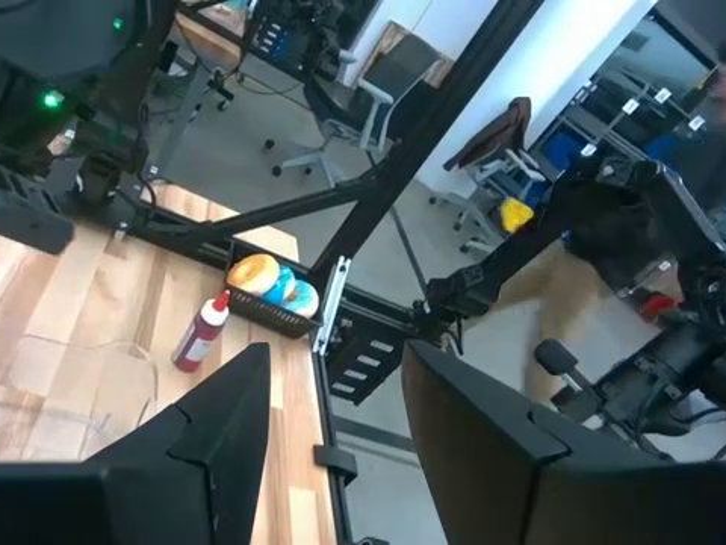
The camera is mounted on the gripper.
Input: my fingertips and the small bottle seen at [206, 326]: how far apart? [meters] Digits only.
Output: 0.448
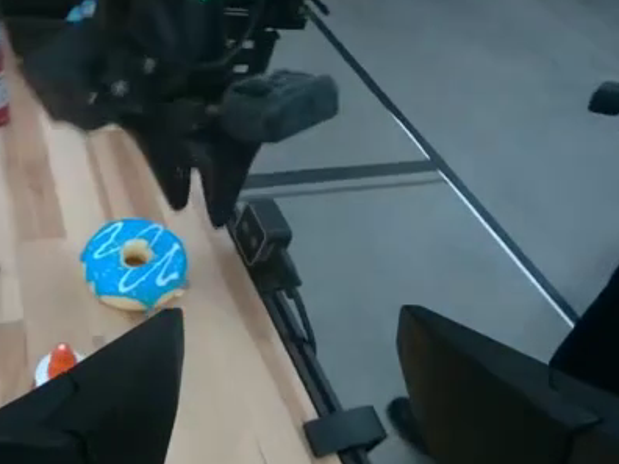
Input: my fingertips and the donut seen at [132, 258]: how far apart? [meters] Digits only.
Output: 0.320
